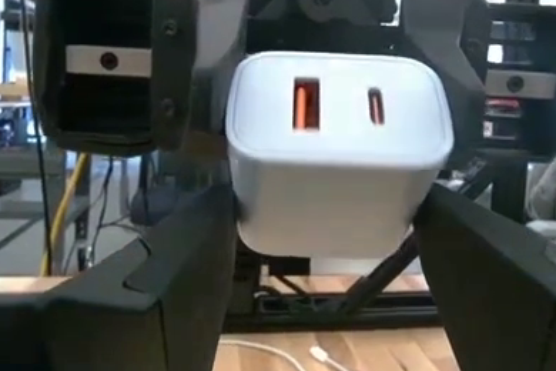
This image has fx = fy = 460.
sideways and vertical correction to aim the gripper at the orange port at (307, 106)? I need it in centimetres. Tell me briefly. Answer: Approximately 0.6 centimeters to the left and 2.7 centimeters up.
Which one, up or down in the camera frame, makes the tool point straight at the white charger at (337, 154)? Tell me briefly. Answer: Direction: up.
